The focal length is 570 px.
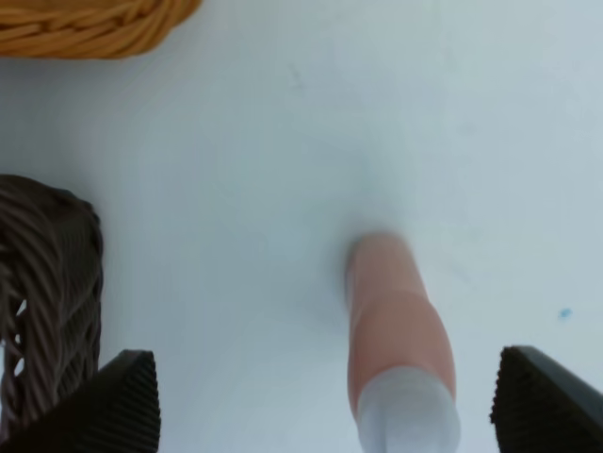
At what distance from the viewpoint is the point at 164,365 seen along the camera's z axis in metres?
0.26

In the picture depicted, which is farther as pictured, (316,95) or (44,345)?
(316,95)

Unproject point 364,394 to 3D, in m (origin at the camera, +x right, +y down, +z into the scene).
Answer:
(0.015, 0.043, 0.152)

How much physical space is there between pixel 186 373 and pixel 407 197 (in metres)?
0.13

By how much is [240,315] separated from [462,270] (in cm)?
9.7

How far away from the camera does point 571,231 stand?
0.770 ft

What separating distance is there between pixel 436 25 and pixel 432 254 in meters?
0.09

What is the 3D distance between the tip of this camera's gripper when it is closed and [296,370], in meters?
0.14

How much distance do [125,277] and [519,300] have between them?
168 millimetres

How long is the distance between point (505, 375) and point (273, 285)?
139 millimetres

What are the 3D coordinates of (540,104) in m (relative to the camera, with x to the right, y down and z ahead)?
(0.090, -0.049, 0.223)

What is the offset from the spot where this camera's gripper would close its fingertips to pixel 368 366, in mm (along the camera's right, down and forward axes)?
(14, 8, 36)

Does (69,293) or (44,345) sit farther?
(69,293)

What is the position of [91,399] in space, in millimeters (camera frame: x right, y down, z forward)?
(-37, 29, 98)

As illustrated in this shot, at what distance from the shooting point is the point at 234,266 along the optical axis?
0.801 ft

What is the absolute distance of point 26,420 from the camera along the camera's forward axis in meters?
0.16

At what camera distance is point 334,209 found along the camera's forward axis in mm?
236

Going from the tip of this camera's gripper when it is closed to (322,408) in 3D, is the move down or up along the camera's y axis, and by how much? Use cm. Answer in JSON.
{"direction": "down", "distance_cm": 5.0}

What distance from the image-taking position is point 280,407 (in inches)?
10.27

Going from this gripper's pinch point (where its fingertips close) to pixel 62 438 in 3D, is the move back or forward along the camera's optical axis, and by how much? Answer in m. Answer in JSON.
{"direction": "back", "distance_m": 0.037}

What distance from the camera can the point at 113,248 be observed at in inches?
9.63

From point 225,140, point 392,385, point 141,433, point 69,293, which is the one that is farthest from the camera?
point 225,140

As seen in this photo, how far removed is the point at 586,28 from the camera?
0.22 meters

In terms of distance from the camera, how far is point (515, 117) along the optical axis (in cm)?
22.4

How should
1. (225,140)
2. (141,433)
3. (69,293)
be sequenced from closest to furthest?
(141,433) → (69,293) → (225,140)

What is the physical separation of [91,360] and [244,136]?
112 mm

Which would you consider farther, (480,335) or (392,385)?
(480,335)
